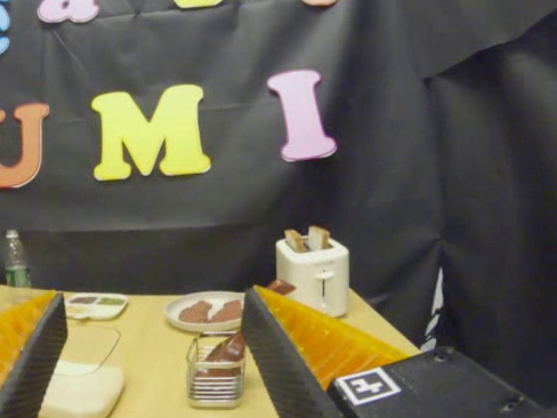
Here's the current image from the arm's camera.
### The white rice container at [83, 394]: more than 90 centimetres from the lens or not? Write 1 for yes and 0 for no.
0

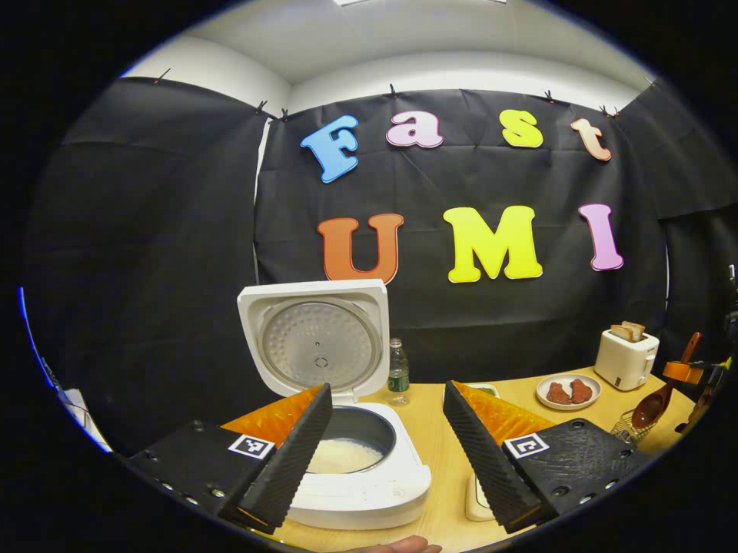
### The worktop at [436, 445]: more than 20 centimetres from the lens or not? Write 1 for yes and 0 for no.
1

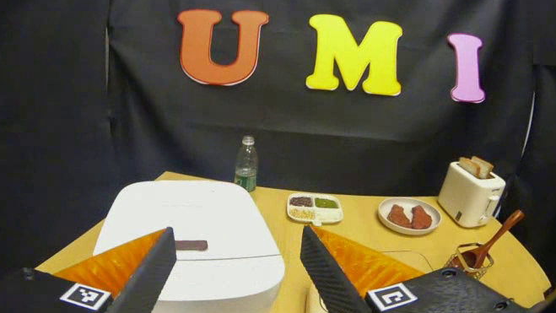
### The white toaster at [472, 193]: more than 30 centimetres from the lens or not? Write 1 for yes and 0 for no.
1

